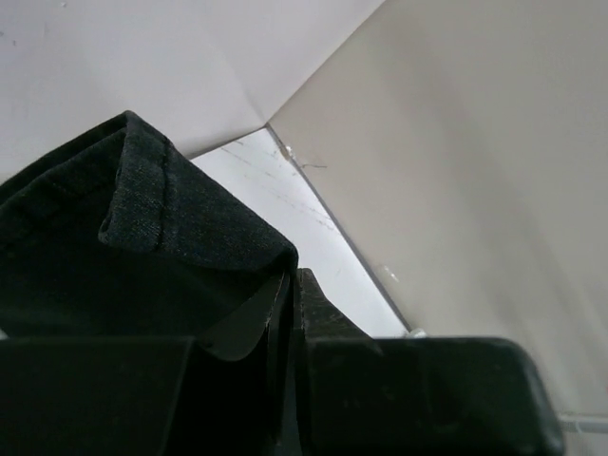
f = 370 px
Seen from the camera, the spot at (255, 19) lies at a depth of 13.6 in.
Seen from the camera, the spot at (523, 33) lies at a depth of 17.3 in.
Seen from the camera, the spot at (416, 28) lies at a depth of 19.4 in.
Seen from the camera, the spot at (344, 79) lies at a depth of 22.7 in.
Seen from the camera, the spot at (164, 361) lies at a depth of 1.3 in.
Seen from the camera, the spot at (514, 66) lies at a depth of 18.1 in.
